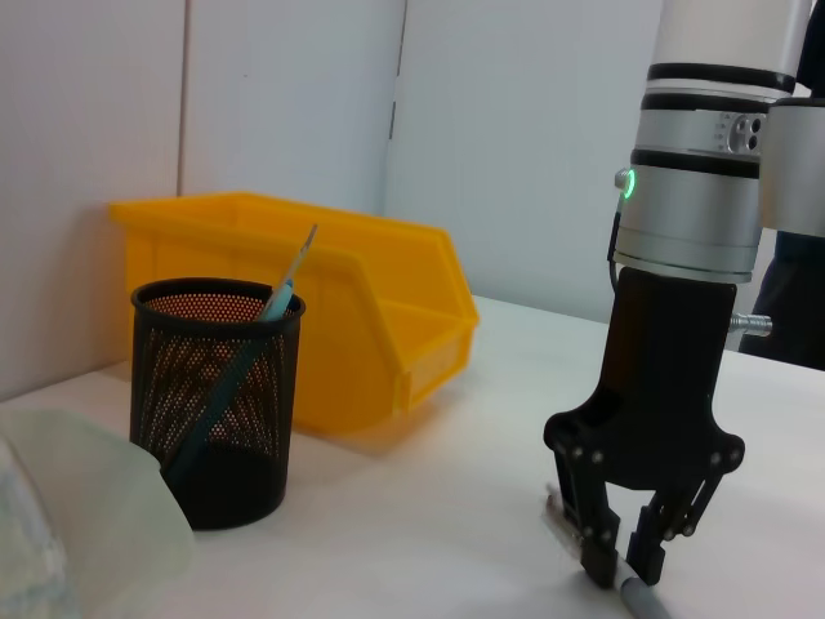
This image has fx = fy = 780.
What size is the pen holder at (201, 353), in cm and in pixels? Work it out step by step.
True size: about 13.0 cm
Edges: (216, 528), (218, 279)
Size in pixels = sqrt((218 - 216)^2 + (528 - 279)^2) = 249 px
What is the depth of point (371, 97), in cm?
88.5
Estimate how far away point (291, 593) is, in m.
0.338
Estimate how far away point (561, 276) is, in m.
0.902
